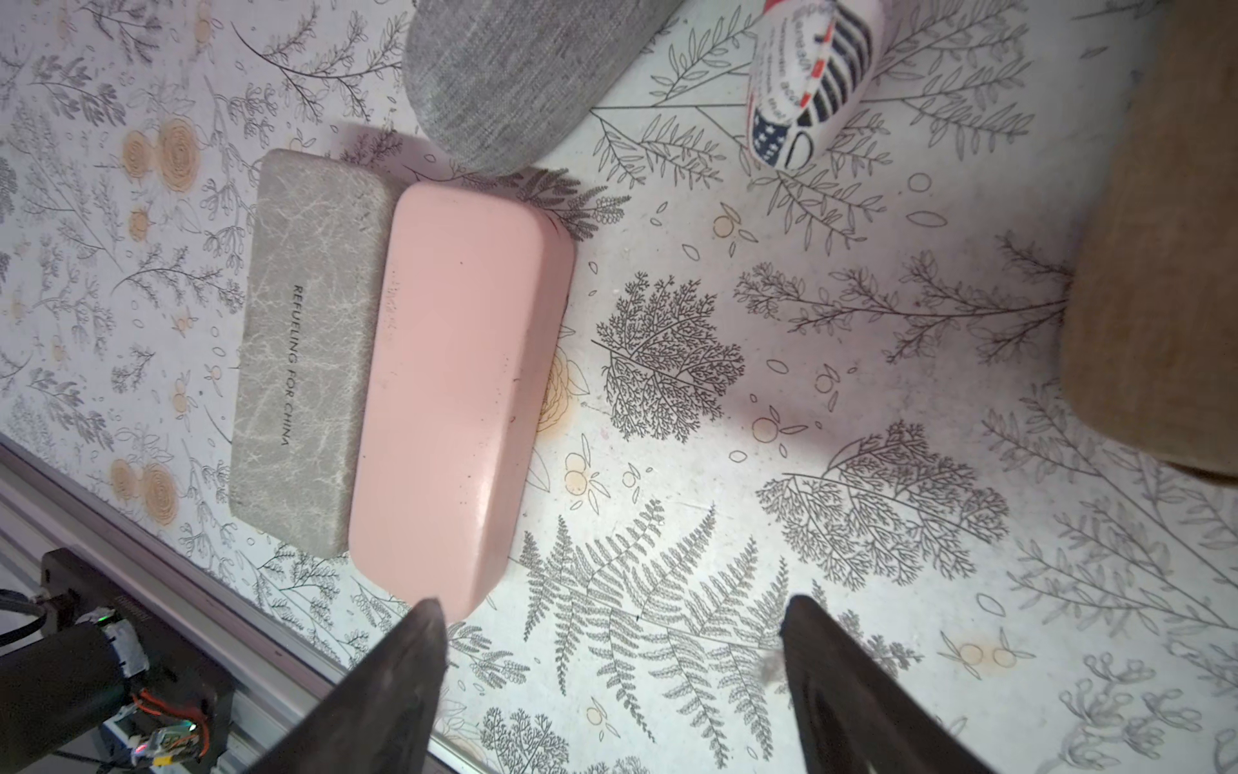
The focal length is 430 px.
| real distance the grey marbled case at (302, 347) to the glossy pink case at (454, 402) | 0.086m |
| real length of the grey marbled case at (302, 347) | 0.168m |
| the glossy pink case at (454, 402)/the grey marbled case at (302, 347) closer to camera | the glossy pink case |
